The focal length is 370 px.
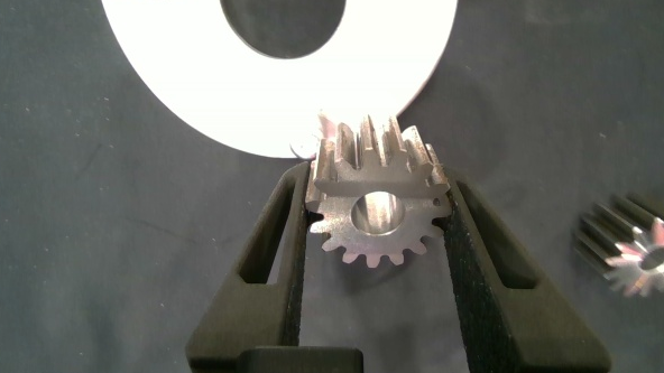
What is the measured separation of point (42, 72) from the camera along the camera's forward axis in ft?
0.530

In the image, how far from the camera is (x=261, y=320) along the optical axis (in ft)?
0.228

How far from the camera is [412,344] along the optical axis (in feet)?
0.801

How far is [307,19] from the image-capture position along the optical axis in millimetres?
157

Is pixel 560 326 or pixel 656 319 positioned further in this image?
pixel 656 319

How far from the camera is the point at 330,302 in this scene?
226mm

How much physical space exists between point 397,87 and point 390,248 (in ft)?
0.280

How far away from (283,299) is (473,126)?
145 millimetres

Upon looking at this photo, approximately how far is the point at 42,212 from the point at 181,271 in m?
0.075

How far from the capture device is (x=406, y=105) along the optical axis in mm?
170

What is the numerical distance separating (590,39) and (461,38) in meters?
0.063

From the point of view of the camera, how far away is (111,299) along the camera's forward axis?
0.217m

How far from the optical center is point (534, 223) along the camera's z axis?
0.683 feet

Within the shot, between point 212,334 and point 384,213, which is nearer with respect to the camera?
point 212,334

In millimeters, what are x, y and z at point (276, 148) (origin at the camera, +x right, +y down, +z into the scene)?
(-26, -18, 175)

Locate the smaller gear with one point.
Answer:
(375,194)

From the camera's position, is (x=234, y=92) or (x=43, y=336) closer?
(x=234, y=92)

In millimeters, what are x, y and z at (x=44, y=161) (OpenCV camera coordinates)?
(-139, -12, 179)
